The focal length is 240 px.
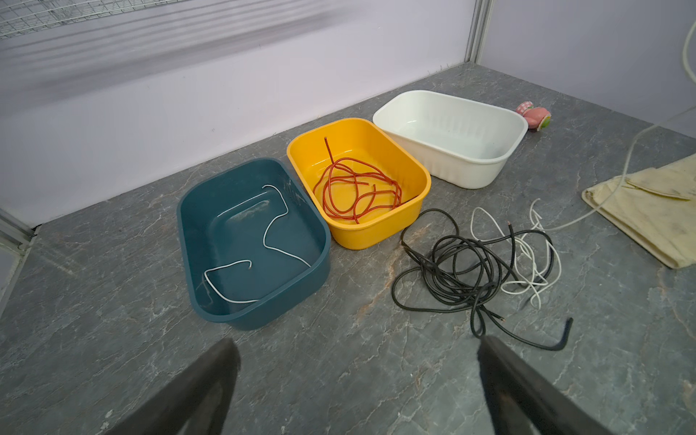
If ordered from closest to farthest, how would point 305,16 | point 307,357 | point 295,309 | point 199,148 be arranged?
1. point 307,357
2. point 295,309
3. point 305,16
4. point 199,148

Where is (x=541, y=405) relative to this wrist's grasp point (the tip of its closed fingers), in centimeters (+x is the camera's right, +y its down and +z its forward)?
(5.0, -0.4, -3.0)

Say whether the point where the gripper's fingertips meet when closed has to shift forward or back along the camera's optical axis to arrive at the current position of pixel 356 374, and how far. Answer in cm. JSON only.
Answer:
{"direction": "forward", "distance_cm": 16.3}

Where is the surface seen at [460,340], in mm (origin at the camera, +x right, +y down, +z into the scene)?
(119, 129, 268)

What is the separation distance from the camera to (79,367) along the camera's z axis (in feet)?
0.96

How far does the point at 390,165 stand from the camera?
1.402 feet

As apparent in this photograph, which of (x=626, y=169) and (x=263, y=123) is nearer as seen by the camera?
(x=626, y=169)

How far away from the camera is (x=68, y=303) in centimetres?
35.0

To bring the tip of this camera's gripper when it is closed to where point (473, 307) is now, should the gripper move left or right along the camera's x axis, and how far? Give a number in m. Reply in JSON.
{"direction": "right", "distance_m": 0.139}

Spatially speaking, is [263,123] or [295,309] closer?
[295,309]

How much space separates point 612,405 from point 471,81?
26.59 inches

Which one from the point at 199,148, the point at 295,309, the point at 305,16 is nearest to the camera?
the point at 295,309

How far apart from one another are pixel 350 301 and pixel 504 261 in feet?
0.68

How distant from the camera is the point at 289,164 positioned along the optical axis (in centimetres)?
51.0

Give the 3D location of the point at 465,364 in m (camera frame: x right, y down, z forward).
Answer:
(0.117, 0.146, 0.254)

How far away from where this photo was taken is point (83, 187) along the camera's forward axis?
49.7 cm

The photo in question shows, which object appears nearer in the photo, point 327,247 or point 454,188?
point 327,247

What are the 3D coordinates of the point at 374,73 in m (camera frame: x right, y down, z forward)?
(0.060, -0.361, 0.674)

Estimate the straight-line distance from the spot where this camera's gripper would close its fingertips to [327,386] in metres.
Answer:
0.20

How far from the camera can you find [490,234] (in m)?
0.35

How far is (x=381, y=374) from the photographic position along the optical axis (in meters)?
0.26

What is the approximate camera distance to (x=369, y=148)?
1.553ft

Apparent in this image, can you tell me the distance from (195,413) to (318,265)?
0.641ft

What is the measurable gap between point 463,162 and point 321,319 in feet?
0.95

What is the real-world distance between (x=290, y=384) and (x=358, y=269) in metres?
0.14

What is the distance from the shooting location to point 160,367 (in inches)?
11.09

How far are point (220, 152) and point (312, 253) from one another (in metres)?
0.40
